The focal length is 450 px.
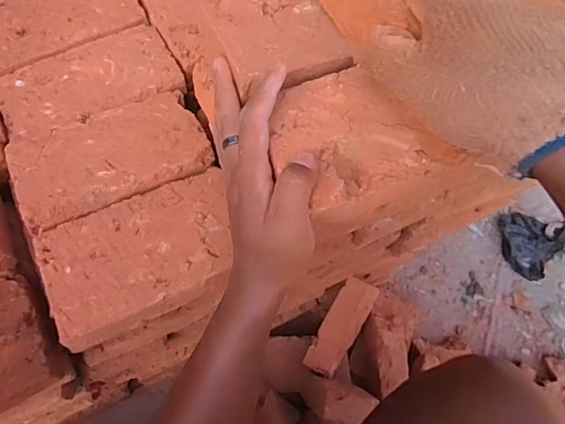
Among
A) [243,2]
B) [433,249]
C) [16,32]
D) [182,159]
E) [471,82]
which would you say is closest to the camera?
[471,82]

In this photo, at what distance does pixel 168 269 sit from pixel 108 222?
70 mm

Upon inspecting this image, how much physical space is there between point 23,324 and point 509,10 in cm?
41.1

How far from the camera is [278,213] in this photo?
303 mm

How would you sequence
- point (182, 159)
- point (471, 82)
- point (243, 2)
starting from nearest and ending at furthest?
point (471, 82)
point (243, 2)
point (182, 159)

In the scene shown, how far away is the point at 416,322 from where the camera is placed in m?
1.088

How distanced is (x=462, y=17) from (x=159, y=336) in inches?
15.74

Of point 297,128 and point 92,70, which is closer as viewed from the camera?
point 297,128

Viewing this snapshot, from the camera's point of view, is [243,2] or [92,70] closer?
[243,2]

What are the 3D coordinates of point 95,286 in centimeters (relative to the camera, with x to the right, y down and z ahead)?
(-15.6, 6.1, 36.5)

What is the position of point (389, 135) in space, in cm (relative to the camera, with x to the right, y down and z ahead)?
(7.6, -5.8, 34.5)

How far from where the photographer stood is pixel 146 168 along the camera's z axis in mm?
421

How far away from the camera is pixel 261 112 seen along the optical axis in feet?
1.014

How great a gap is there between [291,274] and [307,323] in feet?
2.266

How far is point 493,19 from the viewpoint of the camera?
0.260 metres

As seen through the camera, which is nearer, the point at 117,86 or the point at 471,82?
the point at 471,82

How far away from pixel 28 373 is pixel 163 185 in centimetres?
19.1

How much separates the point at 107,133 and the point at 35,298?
0.168m

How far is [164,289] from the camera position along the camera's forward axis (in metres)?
0.378

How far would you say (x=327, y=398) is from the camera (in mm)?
840

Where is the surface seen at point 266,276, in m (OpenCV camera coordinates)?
(-0.014, 0.043, 0.324)

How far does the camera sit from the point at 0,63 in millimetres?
456

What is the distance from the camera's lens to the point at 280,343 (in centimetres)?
96.6
